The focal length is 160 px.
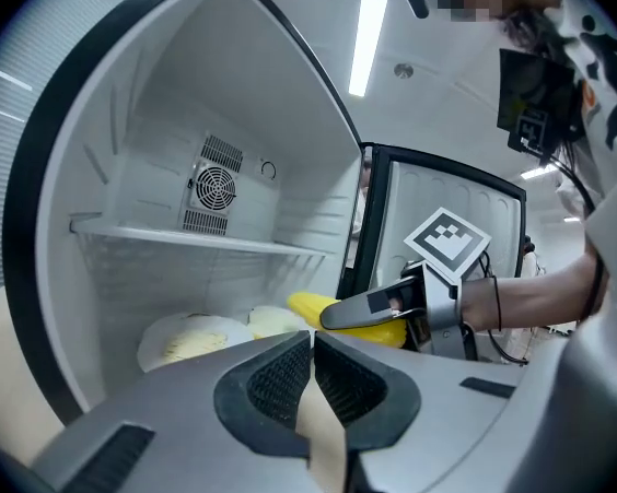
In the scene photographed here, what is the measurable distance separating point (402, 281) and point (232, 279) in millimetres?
326

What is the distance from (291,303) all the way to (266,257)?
212 mm

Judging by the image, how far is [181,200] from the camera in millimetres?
233

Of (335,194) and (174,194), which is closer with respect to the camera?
(174,194)

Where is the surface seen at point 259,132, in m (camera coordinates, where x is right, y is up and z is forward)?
(-0.099, 0.230, 0.288)

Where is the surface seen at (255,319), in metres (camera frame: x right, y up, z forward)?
(-0.093, -0.129, 0.268)

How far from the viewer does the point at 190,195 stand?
0.245 metres

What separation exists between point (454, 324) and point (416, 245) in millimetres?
77

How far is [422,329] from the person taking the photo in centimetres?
13.4

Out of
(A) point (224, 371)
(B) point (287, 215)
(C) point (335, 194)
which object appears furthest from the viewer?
(B) point (287, 215)

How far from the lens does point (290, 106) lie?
0.213 metres

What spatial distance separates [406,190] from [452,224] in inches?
7.46

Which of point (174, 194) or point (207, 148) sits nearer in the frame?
point (174, 194)

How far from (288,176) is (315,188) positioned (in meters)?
0.092

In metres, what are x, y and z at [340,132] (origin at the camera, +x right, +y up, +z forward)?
(0.058, 0.205, 0.260)

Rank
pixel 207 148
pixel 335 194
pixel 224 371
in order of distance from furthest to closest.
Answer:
pixel 335 194, pixel 207 148, pixel 224 371

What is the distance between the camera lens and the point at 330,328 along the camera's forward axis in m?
0.158

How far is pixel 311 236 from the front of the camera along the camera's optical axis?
364mm

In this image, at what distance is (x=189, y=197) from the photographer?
0.800ft

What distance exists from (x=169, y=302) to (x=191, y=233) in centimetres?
13.0

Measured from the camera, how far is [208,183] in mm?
265

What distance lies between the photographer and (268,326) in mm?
259

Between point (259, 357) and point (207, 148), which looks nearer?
point (259, 357)
